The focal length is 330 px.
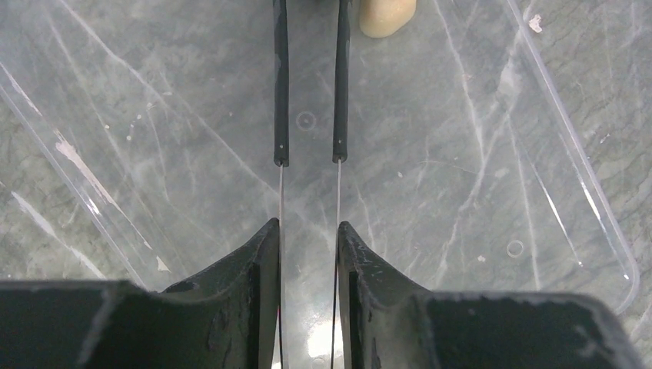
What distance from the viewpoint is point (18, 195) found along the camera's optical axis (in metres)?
0.185

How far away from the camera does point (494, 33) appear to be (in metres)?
0.187

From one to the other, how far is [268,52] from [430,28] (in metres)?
0.092

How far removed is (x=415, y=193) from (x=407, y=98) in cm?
5.6

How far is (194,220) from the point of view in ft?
0.632

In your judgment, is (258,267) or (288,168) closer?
(258,267)

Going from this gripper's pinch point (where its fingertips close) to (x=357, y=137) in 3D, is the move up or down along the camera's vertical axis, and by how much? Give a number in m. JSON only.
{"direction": "up", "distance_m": 0.045}

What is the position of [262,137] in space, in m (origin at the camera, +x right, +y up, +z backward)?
(-0.035, 0.028, -0.188)

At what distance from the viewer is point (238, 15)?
178 millimetres

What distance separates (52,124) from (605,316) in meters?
0.236

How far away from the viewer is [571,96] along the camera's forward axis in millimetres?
195

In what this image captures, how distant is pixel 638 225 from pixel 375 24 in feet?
0.683

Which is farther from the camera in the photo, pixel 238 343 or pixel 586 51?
pixel 586 51

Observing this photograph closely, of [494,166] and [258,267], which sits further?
[494,166]

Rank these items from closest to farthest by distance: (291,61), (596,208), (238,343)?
1. (238,343)
2. (291,61)
3. (596,208)

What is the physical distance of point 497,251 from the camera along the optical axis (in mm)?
206

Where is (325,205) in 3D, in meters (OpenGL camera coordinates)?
(0.000, -0.011, -0.196)

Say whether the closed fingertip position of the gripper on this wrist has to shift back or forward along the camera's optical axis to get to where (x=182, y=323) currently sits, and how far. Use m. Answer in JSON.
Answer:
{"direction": "back", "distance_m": 0.102}

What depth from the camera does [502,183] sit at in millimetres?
200

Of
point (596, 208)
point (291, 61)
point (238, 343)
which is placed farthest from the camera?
point (596, 208)

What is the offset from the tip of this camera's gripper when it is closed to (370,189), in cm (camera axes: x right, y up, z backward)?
(3.3, 1.6, -4.7)

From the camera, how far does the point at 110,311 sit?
3.4 cm

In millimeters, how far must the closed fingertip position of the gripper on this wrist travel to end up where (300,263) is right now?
59

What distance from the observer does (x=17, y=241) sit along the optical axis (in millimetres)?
189

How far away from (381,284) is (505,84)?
0.168 metres

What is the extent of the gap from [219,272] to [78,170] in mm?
152

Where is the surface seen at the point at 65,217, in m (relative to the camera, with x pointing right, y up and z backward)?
(-0.149, -0.018, -0.188)
